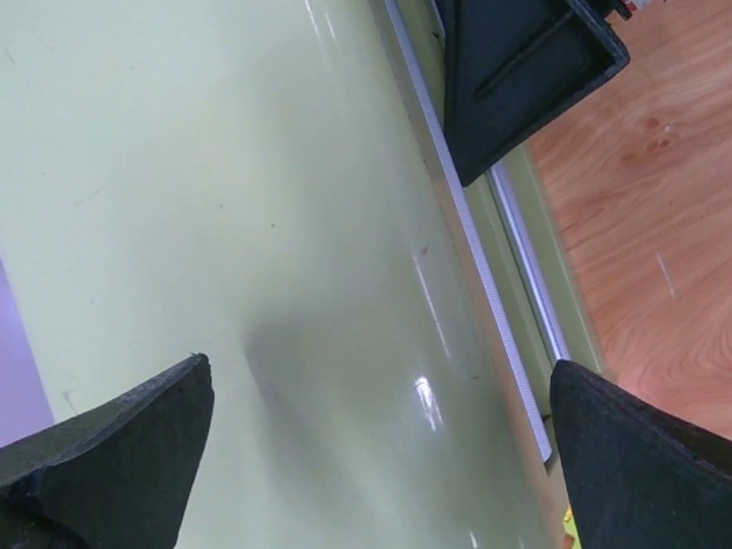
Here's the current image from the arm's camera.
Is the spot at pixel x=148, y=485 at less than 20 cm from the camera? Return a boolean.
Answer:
True
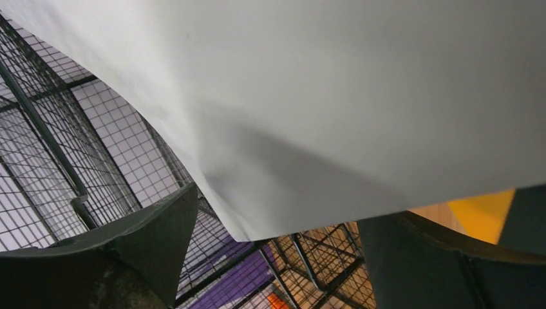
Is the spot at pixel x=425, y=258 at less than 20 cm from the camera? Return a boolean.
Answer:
True
